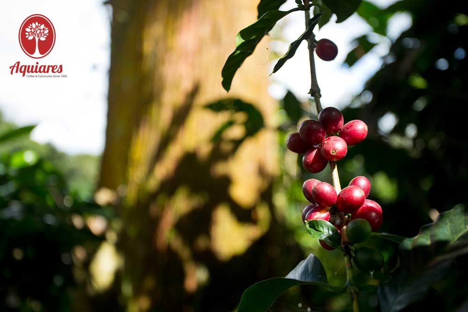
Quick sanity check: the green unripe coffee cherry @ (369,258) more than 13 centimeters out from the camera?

yes

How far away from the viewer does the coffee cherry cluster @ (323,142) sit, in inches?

10.5 inches from the camera.

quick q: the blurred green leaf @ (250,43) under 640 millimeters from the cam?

yes

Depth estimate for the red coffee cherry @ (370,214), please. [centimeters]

The depth is 25.6 centimeters.

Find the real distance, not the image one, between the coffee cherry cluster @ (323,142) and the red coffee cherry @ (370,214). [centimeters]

I get 4.1 centimeters.

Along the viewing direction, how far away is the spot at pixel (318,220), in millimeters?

Close to 255 millimeters.

